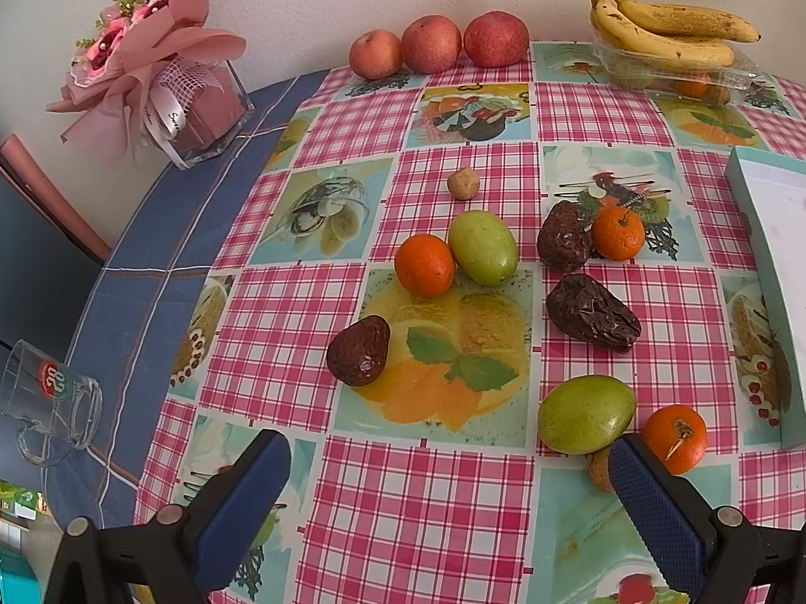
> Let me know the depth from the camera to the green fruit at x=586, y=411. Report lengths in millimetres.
165 mm
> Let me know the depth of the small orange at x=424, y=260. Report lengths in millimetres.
224 mm
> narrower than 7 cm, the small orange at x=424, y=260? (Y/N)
Y
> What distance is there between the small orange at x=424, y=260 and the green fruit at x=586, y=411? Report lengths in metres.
0.12 m
